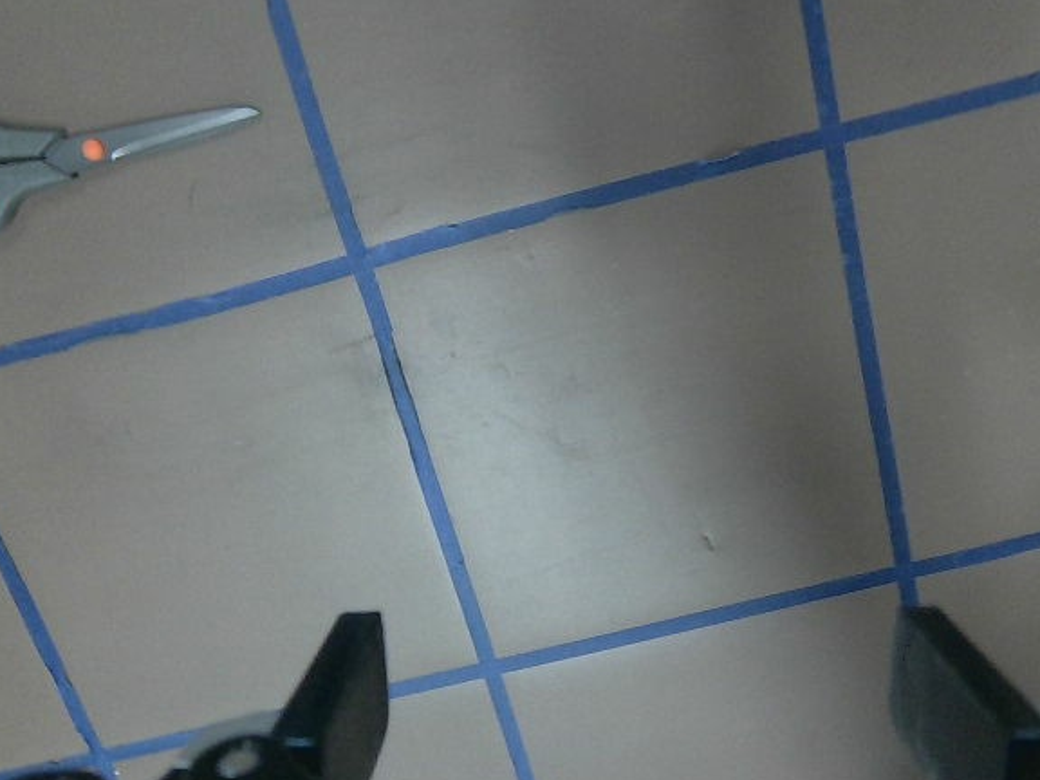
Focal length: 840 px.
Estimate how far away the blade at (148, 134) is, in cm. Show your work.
Actual size ≈ 8.9 cm
Edges: (49, 162), (251, 107)
Size in the image = √((251 - 49)² + (162 - 107)²) = 209 px
Depth = focal length × actual size / size in the image = 840 × 8.9 / 209 = 35.8 cm
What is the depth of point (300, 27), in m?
0.351
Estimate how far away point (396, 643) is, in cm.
42.6
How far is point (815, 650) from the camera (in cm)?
43.4
